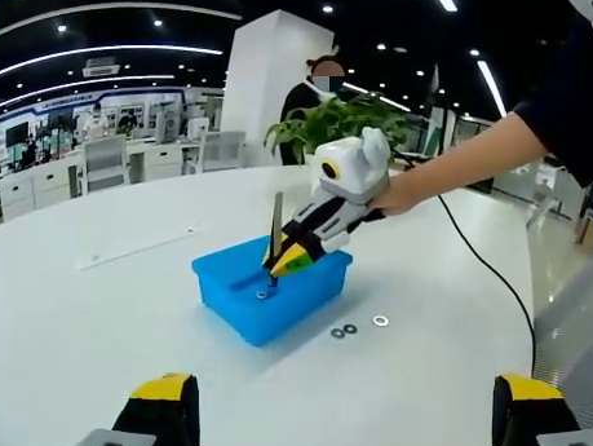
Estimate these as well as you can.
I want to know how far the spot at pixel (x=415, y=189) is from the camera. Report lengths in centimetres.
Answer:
32.8 centimetres.
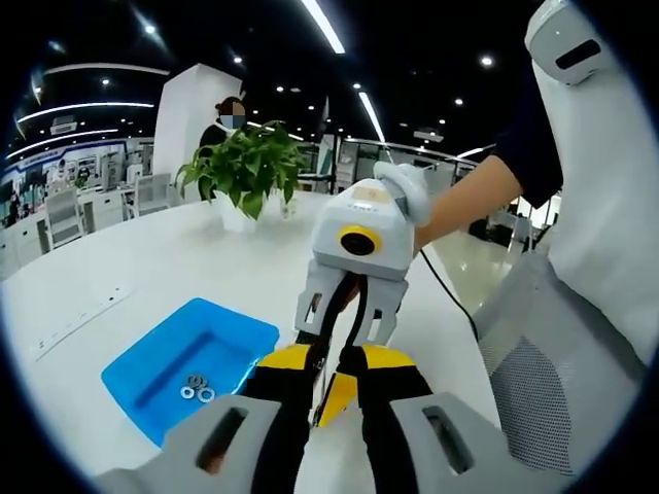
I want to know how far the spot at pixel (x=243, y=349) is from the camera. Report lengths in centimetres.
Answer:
22.2 centimetres.
